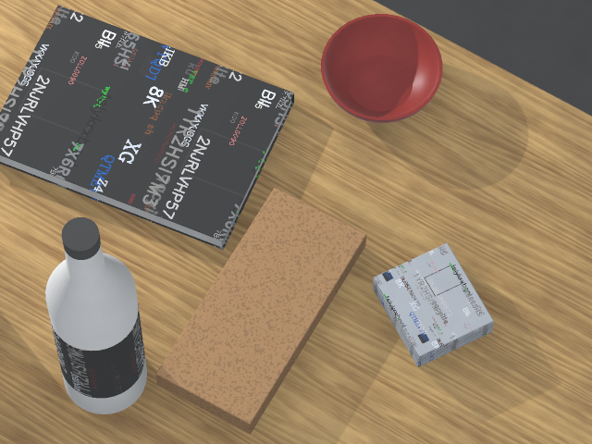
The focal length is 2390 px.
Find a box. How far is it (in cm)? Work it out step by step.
Pixel: (432, 304)
Edge pixels: (408, 261), (457, 347)
Span in the image = √((457 − 408)² + (347 − 261)²) = 99 px
Real span ≈ 9.2 cm
Distance from the camera = focal length × real span ÷ span in the image = 2390 × 9.2 ÷ 99 = 222.1 cm
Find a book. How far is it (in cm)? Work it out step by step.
Pixel: (141, 126)
Edge pixels: (18, 78), (260, 172)
Span in the image = √((260 − 18)² + (172 − 78)²) = 260 px
Real span ≈ 25.2 cm
Distance from the camera = focal length × real span ÷ span in the image = 2390 × 25.2 ÷ 260 = 231.6 cm
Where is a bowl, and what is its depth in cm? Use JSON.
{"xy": [381, 67], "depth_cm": 230.7}
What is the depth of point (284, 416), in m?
2.156
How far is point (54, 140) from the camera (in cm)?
225.4
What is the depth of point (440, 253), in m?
2.197
